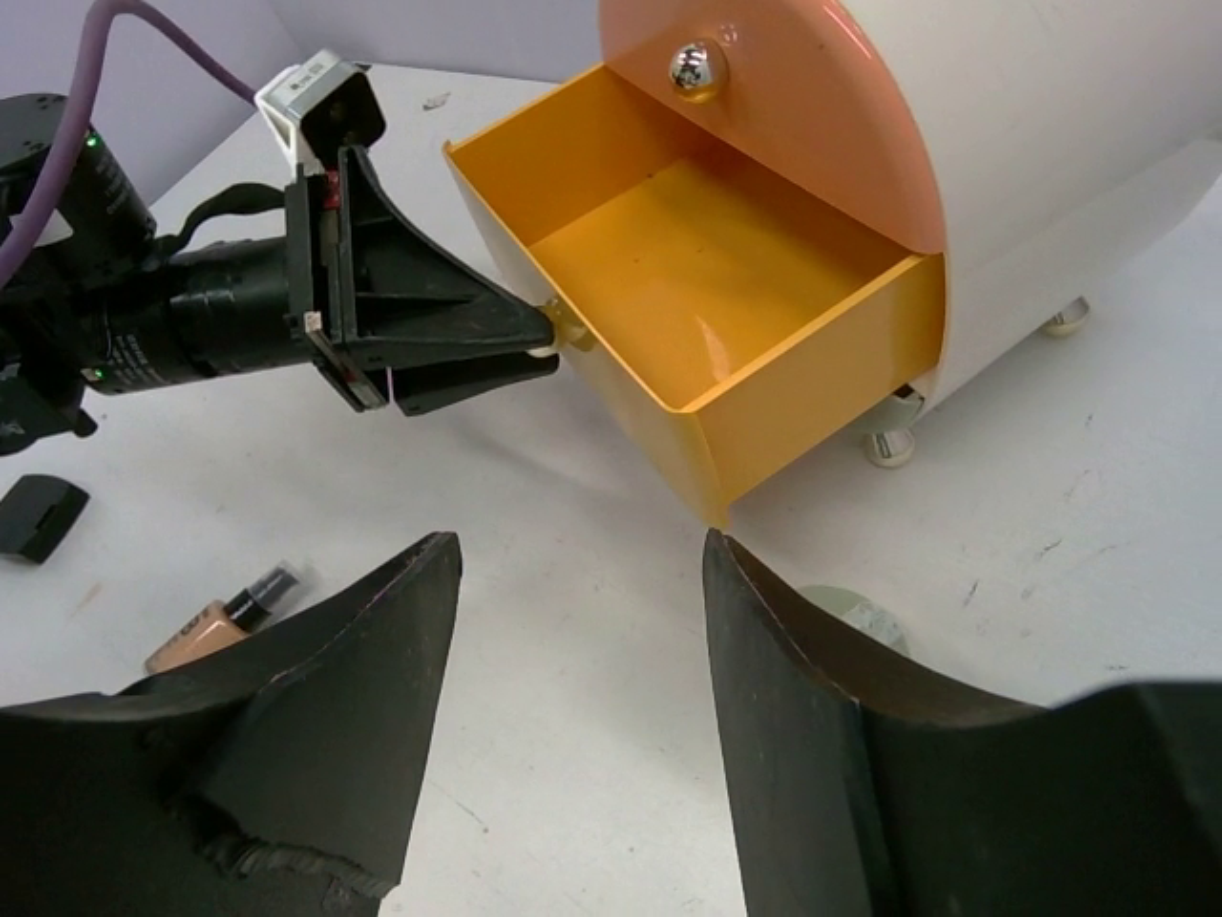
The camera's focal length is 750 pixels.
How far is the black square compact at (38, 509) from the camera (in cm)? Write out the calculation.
True size: about 6.4 cm
Edges: (8, 555), (59, 479)
Size in pixels = sqrt((59 - 8)^2 + (555 - 479)^2) = 92 px
Depth = focal length * true size / size in pixels = 750 * 6.4 / 92 = 52.2 cm
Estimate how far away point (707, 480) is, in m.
0.273
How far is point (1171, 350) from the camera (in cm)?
39.0
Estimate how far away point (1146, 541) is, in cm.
34.3
